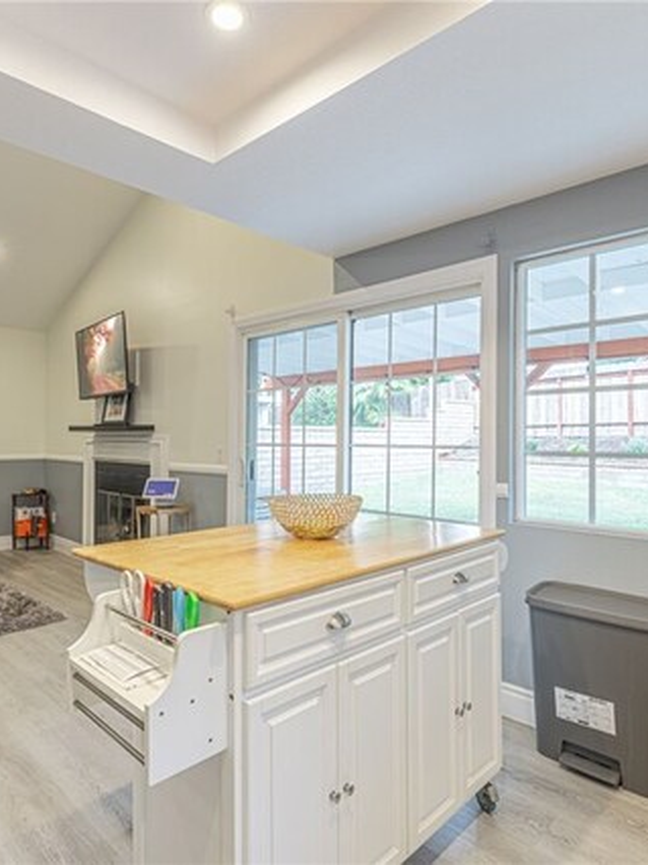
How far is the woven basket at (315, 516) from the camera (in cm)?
190.9
